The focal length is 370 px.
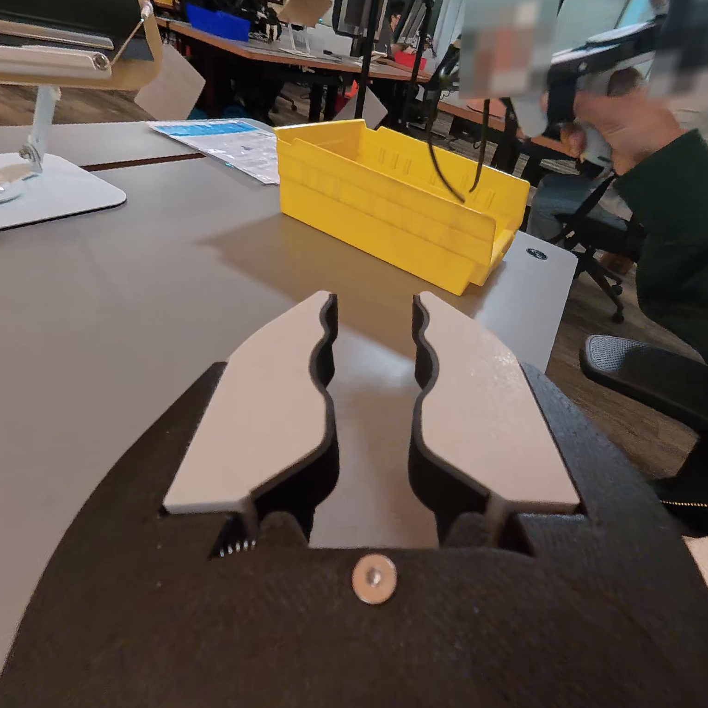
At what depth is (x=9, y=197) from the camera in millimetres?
385

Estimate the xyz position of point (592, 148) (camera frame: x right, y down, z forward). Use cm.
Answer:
(24.0, -20.6, 33.8)

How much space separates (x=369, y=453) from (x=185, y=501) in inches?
7.66

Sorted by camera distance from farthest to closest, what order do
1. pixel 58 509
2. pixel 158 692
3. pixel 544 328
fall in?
pixel 544 328, pixel 58 509, pixel 158 692

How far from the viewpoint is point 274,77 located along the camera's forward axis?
7.018ft

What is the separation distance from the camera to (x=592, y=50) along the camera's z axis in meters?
0.28

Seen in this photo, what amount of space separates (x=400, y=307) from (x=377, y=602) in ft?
1.15

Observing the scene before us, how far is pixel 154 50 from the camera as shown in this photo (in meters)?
0.36

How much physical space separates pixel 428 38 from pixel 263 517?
6.20 meters

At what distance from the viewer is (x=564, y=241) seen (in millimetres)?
1987

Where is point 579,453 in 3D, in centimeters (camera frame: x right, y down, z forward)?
(4.4, 1.9, 7.0)

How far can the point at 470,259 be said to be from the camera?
1.258 ft

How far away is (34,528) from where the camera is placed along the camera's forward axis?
0.20 meters

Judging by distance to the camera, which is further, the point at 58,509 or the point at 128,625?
the point at 58,509

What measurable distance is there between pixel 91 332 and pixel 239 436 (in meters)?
0.27

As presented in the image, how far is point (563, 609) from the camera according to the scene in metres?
0.05

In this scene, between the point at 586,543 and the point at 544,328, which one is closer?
the point at 586,543
